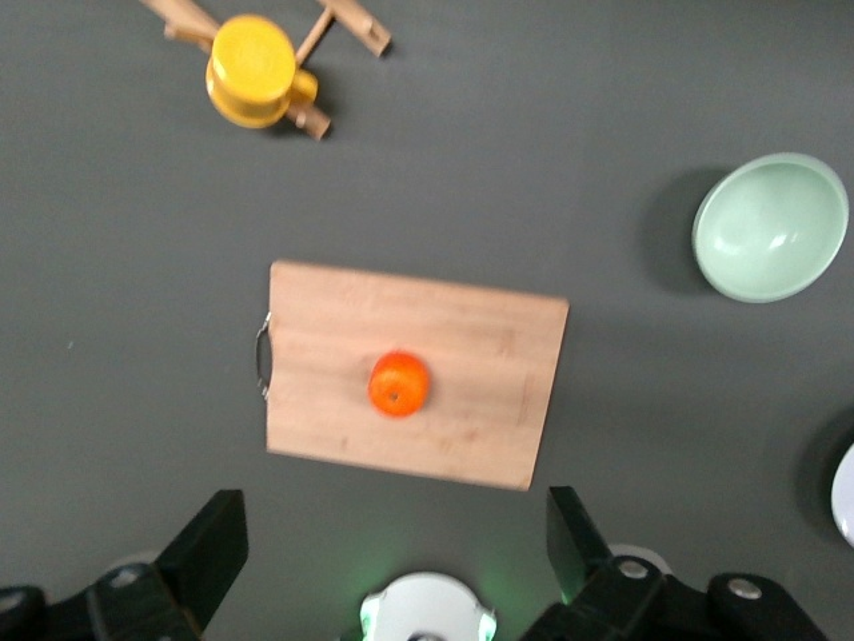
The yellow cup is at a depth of forty-three centimetres.
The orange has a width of six centimetres.
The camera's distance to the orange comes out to fifty-four centimetres.
